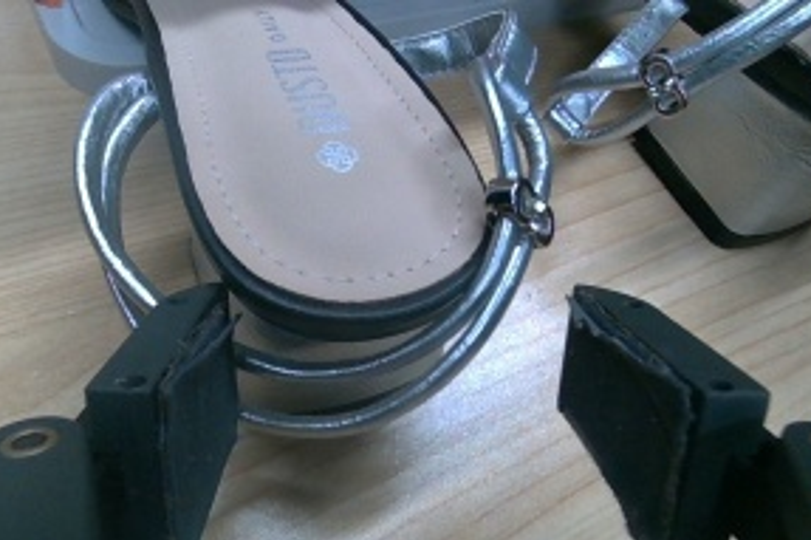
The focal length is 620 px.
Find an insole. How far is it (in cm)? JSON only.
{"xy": [334, 176], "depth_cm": 11.8}
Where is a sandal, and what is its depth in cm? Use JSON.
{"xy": [363, 247], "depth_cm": 11.2}
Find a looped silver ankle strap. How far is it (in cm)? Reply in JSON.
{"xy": [671, 74], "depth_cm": 14.3}
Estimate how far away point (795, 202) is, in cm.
17.4
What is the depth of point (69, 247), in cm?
14.9
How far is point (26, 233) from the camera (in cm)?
14.9
